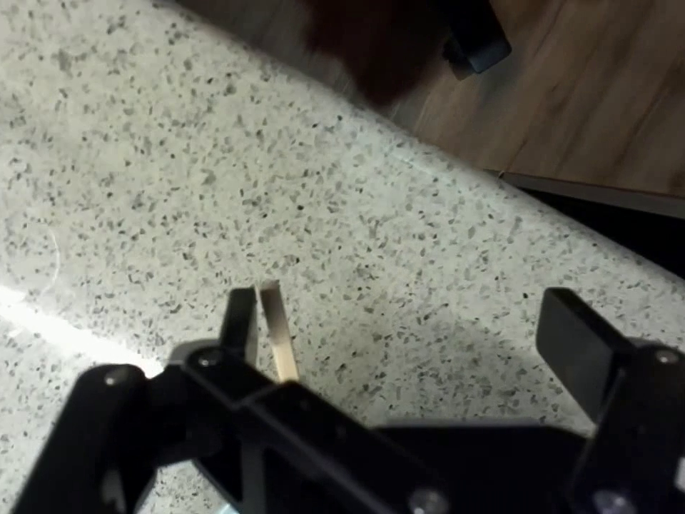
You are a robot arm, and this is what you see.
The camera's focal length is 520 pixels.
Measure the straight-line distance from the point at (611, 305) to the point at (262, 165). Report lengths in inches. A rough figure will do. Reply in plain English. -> It comes to 8 in.
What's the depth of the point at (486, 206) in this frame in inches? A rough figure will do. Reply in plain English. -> Its depth is about 11 in.
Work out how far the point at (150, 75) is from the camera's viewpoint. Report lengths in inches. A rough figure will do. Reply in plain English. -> It's about 9 in away.
